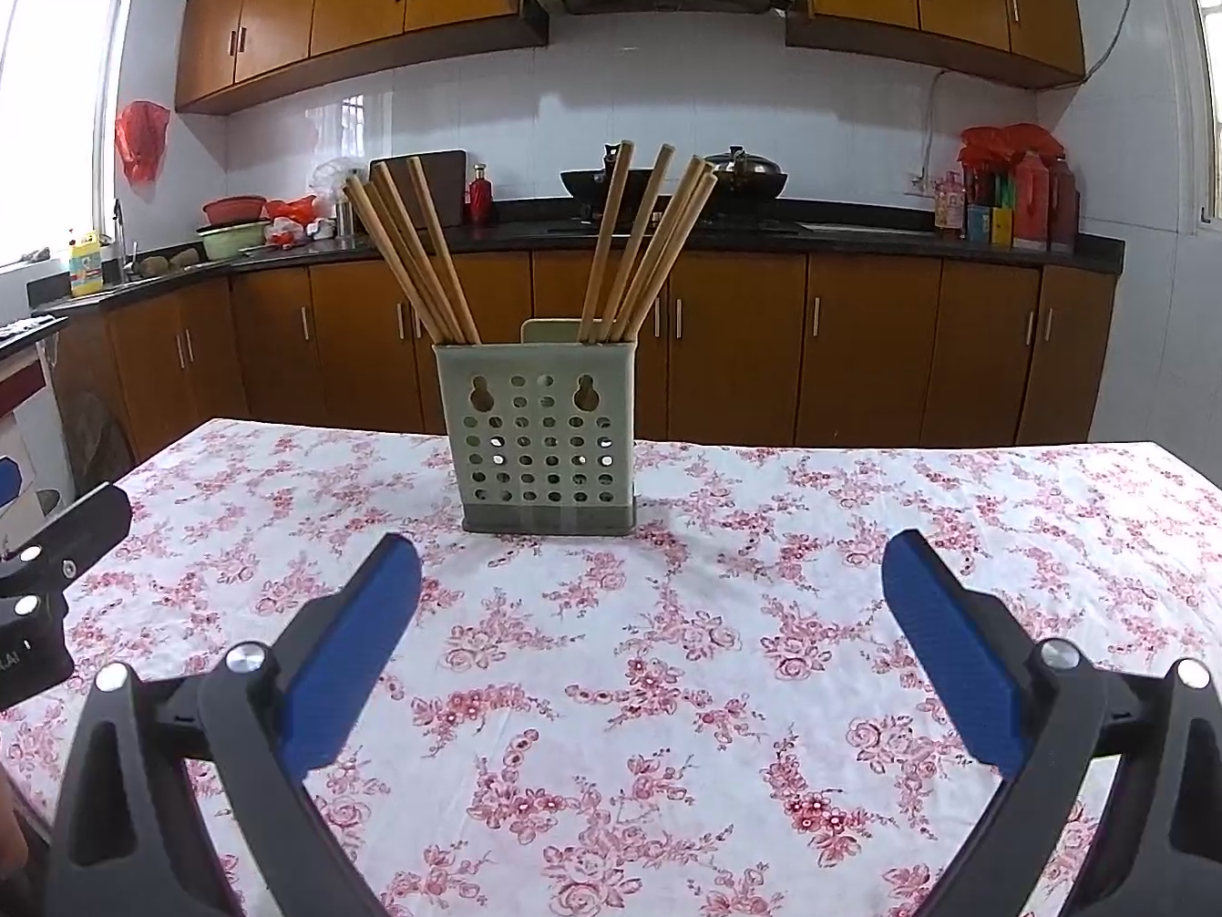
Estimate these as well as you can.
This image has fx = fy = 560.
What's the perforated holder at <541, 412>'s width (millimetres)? Edge to edge, the perforated holder at <541, 412> spans 126 millimetres.
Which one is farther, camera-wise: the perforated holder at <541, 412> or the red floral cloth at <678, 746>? Of the perforated holder at <541, 412> and the red floral cloth at <678, 746>, the one farther from the camera is the perforated holder.
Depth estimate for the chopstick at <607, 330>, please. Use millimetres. The distance between the lens and the chopstick at <607, 330> is 342 millimetres.
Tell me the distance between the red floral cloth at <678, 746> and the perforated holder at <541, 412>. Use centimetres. As the crow flies, the red floral cloth at <678, 746> to the perforated holder at <541, 412> is 22.1 centimetres.
